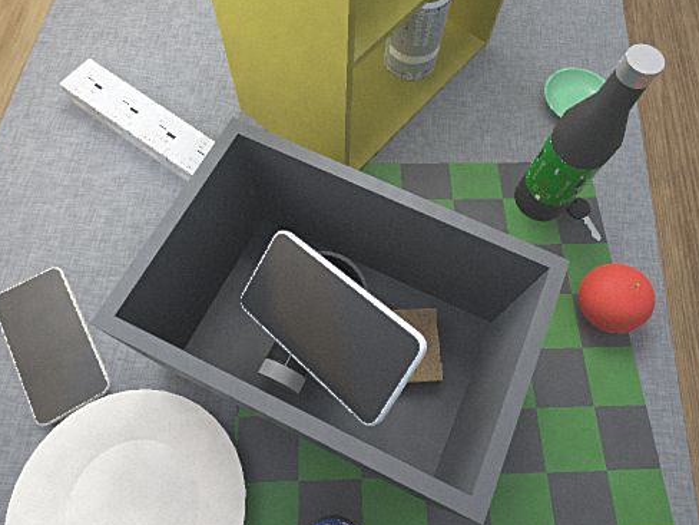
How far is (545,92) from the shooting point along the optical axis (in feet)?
2.14

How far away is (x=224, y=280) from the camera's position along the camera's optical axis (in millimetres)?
564

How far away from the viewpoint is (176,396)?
51.1 centimetres

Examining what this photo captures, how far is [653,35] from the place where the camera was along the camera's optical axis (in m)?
1.51

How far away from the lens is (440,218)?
41.7 centimetres

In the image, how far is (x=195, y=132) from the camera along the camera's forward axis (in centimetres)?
59.8

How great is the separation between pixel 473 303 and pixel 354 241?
0.446 ft

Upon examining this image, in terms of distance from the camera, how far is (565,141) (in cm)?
48.6

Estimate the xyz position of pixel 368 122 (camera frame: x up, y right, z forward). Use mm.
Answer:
(172, 24, 641)

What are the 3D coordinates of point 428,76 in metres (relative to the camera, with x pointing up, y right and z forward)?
(0.239, 0.102, 0.669)

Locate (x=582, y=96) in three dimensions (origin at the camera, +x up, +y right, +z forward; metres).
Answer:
(0.214, 0.300, 0.669)

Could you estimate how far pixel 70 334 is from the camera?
539 millimetres

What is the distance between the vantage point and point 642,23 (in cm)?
152.2

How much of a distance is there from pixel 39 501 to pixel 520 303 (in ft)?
1.51

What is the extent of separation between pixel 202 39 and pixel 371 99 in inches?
9.65
